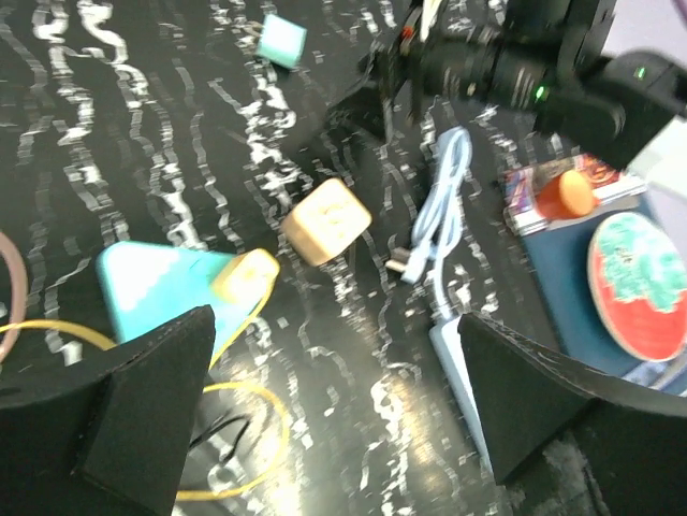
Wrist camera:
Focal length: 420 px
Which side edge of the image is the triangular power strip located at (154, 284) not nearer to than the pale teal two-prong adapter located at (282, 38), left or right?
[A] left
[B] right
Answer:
B
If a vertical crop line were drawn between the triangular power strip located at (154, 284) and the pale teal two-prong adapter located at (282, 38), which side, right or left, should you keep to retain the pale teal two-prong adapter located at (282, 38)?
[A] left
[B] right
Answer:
B
